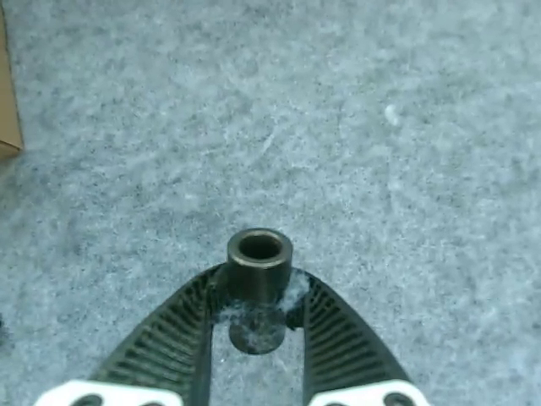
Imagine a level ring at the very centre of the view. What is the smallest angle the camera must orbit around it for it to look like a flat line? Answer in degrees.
76°
